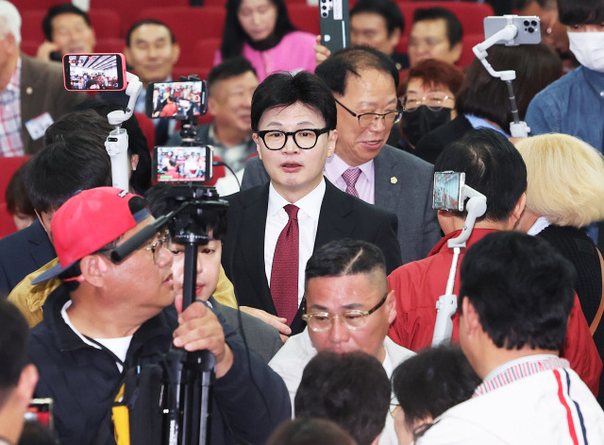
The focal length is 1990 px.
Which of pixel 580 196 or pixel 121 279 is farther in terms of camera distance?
pixel 580 196

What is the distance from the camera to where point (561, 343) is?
4303 millimetres

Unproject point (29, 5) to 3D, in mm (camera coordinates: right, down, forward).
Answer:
(-2196, -1751, 16070)

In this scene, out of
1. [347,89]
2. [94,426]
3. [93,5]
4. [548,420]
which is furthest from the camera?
[93,5]

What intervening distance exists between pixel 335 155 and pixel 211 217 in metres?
3.35

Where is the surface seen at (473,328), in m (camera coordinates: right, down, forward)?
(0.37, 0.23, 4.31)

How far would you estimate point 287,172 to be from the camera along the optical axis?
6.50 m

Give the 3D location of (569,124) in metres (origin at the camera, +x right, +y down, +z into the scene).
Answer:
(1.15, -0.42, 8.58)

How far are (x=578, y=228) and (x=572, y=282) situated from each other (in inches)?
76.0

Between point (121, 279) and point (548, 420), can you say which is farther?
point (121, 279)

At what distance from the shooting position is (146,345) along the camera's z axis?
5133mm

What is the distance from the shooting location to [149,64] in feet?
44.2

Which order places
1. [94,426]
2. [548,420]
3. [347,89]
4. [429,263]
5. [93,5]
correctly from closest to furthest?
[548,420], [94,426], [429,263], [347,89], [93,5]

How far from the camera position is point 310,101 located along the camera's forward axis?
655cm

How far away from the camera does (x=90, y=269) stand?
16.7 ft

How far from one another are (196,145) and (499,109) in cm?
392

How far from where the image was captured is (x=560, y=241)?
6.25 m

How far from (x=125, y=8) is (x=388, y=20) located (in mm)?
3680

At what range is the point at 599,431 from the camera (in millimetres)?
4033

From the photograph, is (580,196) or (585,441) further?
(580,196)

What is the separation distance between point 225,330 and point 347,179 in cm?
284

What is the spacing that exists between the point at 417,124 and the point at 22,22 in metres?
6.71

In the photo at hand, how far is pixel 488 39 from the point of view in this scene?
25.5ft
